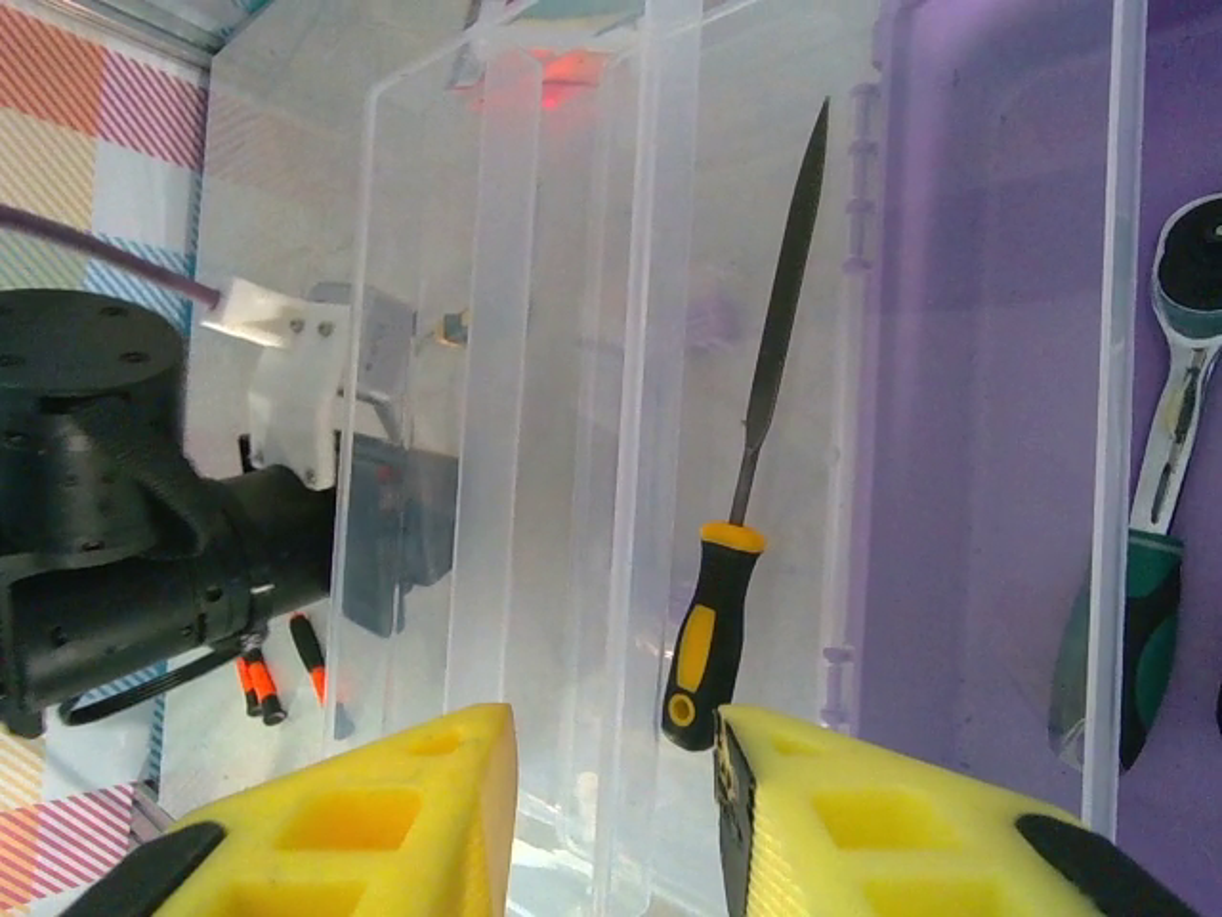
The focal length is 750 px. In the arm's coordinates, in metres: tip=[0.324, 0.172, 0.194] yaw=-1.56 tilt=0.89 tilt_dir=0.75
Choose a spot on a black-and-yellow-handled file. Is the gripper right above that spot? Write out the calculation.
Black-and-yellow-handled file: at (716, 621)
Going straight down, the gripper lands at: (993, 638)
Gap right in the picture ≈ -0.045 m
Gap up in the picture ≈ 0.008 m
Picture right, in the arm's axes = (cos(yaw), sin(yaw)) = (cos(-1.56), sin(-1.56)) = (0.011, -1.000)
Picture up, in the arm's axes = (-sin(yaw), cos(yaw)) = (1.000, 0.011)
Move = gap right × picture right + gap up × picture up = -0.045 × (0.011, -1.000) + 0.008 × (1.000, 0.011) = (0.008, 0.045) m
Goal = tip + move = (0.324, 0.172) + (0.008, 0.045) = (0.332, 0.217) m
Distance to move = √(0.008² + 0.045²) = 0.046 m
Lined up (within 0.02 m)? 0.046 ≥ 0.02, so no
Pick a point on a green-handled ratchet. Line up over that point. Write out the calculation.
Green-handled ratchet: at (1146, 554)
Going straight down, the gripper lands at: (993, 638)
Gap right in the picture ≈ 0.042 m
Gap up in the picture ≈ 0.024 m
Picture right, in the arm's axes = (cos(yaw), sin(yaw)) = (cos(-1.56), sin(-1.56)) = (0.011, -1.000)
Picture up, in the arm's axes = (-sin(yaw), cos(yaw)) = (1.000, 0.011)
Move = gap right × picture right + gap up × picture up = 0.042 × (0.011, -1.000) + 0.024 × (1.000, 0.011) = (0.024, -0.042) m
Goal = tip + move = (0.324, 0.172) + (0.024, -0.042) = (0.348, 0.130) m
Distance to move = √(0.024² + (-0.042)²) = 0.048 m
Lined up already (within 0.02 m)? 0.048 ≥ 0.02, so no
